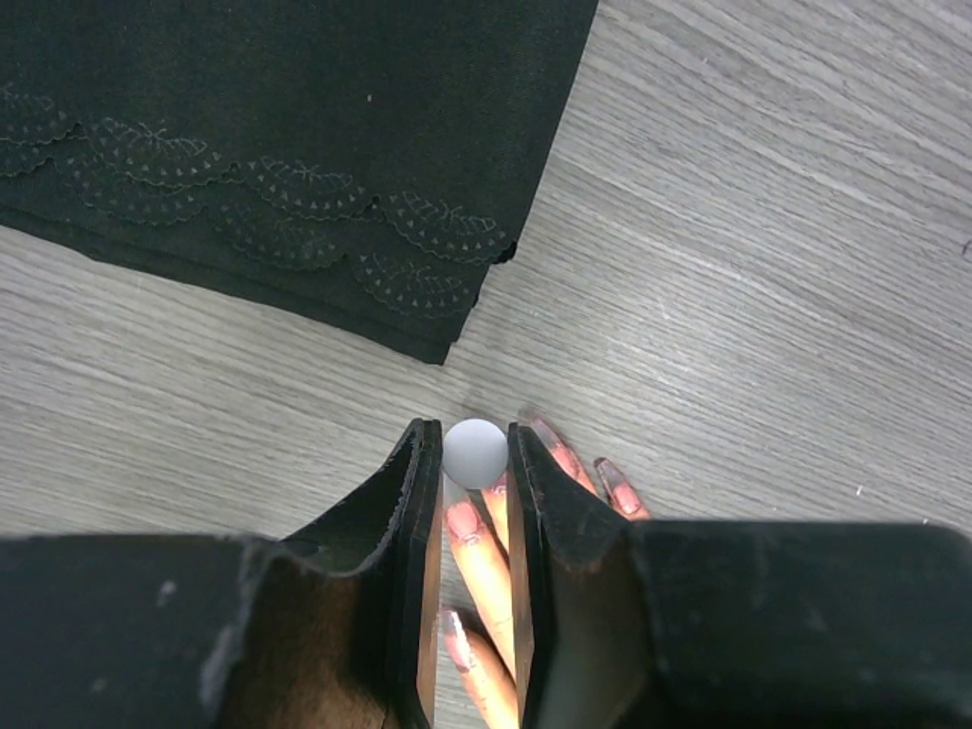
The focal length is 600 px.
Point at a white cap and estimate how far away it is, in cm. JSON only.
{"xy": [474, 444], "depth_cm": 15.3}
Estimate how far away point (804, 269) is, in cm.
18.7
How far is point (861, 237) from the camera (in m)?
0.18
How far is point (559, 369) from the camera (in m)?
0.19
